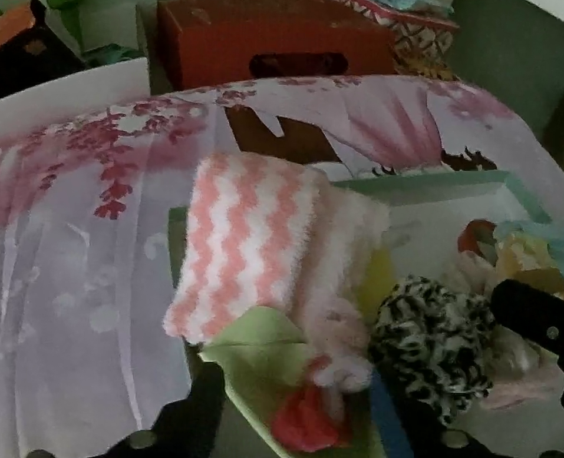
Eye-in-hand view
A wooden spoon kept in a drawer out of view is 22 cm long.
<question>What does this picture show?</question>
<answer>A green-rimmed white container holding cloths and other soft items sits on a floral-patterned cloth, with a red box behind it.</answer>
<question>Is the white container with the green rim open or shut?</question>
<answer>Open</answer>
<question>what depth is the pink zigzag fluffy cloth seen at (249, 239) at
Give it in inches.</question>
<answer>5.8</answer>
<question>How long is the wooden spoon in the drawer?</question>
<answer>22 cm</answer>
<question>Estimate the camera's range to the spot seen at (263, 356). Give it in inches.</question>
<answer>5.5</answer>
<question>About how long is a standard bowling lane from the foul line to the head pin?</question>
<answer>A standard bowling lane is about 60 feet (18.3 metres) from the foul line to the head pin.</answer>
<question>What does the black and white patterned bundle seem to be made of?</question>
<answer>Soft fabric</answer>
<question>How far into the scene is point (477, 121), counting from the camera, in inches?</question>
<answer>15.8</answer>
